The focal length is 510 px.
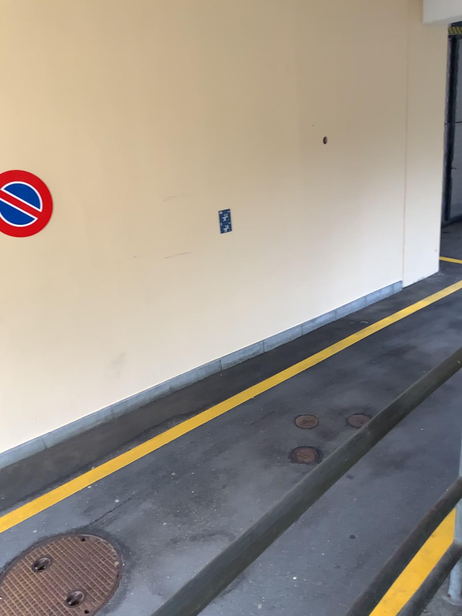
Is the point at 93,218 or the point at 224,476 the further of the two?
the point at 93,218

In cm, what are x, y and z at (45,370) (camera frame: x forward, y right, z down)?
(424, -153, 58)

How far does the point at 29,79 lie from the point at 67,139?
1.58 feet

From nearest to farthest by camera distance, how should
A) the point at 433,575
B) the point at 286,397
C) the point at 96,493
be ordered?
the point at 433,575, the point at 96,493, the point at 286,397

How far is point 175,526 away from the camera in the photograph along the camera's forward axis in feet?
10.9

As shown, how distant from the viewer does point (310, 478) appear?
89 cm

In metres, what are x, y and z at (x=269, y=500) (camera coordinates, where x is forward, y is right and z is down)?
(3.51, 0.27, 1.37)

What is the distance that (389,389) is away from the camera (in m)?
4.57

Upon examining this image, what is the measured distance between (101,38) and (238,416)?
332cm

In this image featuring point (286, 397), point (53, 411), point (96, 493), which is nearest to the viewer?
point (96, 493)

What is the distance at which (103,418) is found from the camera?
15.3 feet

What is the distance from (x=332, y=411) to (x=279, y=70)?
3305 mm

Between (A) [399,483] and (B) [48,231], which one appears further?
(B) [48,231]

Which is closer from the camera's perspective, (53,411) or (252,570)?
(252,570)

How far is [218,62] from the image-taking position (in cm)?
466

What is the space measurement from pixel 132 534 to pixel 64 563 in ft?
1.42

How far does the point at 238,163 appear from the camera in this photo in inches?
196

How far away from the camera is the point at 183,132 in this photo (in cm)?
458

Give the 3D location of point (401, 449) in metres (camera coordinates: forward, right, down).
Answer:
(3.83, 1.29, 1.12)

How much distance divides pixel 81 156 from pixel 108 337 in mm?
1555

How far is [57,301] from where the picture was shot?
4188 millimetres

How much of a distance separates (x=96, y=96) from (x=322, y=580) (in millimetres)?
3730

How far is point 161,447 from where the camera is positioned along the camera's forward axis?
422cm
